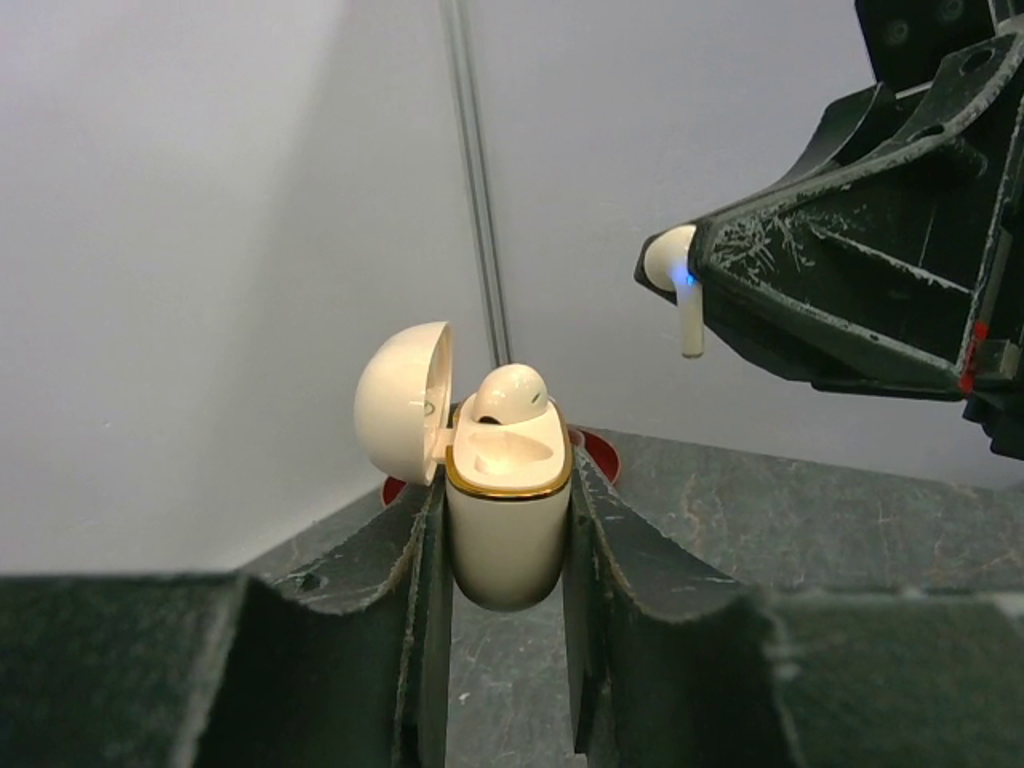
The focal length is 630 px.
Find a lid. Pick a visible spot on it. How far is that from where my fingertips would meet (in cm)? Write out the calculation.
Where the fingertips would meet: at (514, 465), depth ≈ 14.9 cm
Lid: at (404, 396), depth ≈ 12.2 cm
Ahead = object depth - fingertip depth = 12.2 - 14.9 = -2.7 cm
Right of the fingertips ≈ -2.1 cm
Down from the fingertips ≈ -1.7 cm
Total distance = √(ahead² + right² + down²) = √((-2.7)² + (-2.1)² + (-1.7)²) = 3.8 cm
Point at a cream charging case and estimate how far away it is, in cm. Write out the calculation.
Location: (509, 471)
Edge pixels: (395, 335), (560, 571)
Size in the image = √((560 - 395)² + (571 - 335)²) = 288 px
Actual size ≈ 5.9 cm
Depth = focal length · actual size / size in the image = 630 · 5.9 / 288 = 12.9 cm
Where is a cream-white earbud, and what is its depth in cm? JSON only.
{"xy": [666, 256], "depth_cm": 15.4}
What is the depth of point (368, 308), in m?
0.856
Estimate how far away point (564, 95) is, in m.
0.853
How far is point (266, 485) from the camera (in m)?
0.758
